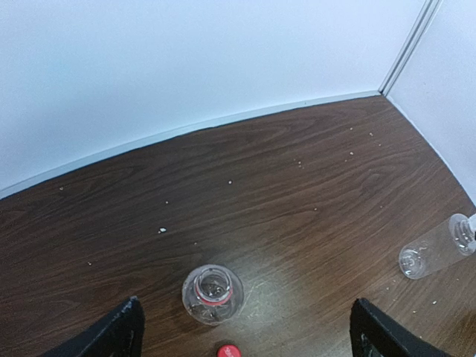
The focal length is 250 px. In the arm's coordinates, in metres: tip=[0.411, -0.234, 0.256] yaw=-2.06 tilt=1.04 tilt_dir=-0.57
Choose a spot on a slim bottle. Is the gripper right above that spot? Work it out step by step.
Slim bottle: at (450, 242)
Going straight down, the gripper lands at: (220, 330)
Offset right in the image ≈ 0.316 m
Offset up in the image ≈ 0.083 m
Image right, in the arm's axes = (cos(yaw), sin(yaw)) = (cos(-2.06), sin(-2.06)) = (-0.470, -0.883)
Image up, in the arm's axes = (-sin(yaw), cos(yaw)) = (0.883, -0.470)
Move = offset right * image right + offset up * image up = 0.316 * (-0.470, -0.883) + 0.083 * (0.883, -0.470) = (-0.075, -0.318) m
Target = tip + move = (0.411, -0.234) + (-0.075, -0.318) = (0.336, -0.552) m
Distance to move = sqrt((-0.075)^2 + (-0.318)^2) = 0.327 m
Lined up (within 0.02 m)? 0.327 >= 0.02, so no
